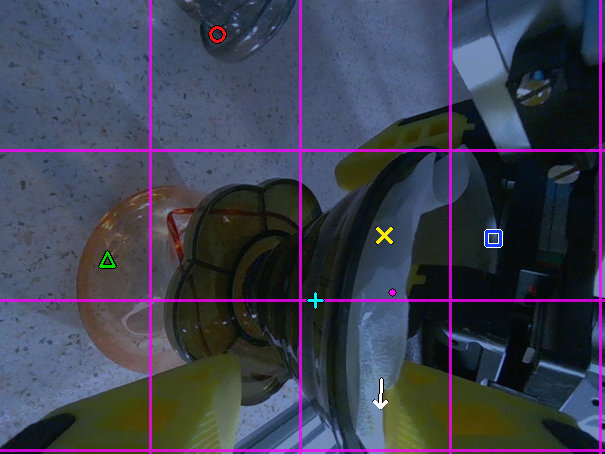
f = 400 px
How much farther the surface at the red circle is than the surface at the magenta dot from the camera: 12.9 centimetres.
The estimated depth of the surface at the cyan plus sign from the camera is 9.8 centimetres.
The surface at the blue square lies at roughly 12.2 centimetres from the camera.
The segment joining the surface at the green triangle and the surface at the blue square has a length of 18.0 centimetres.
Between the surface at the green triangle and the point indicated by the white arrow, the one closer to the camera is the point indicated by the white arrow.
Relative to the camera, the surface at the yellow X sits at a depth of 8.7 centimetres.
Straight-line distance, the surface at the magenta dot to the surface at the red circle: 18.5 centimetres.
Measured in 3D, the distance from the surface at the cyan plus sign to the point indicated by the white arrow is 2.8 centimetres.
